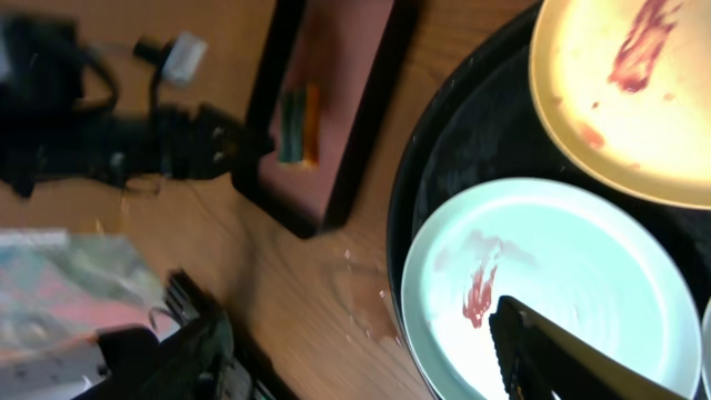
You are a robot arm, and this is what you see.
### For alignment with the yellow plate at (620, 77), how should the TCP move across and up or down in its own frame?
16.2 cm to the right, 4.8 cm up

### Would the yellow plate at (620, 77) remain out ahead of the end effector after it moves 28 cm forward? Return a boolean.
false

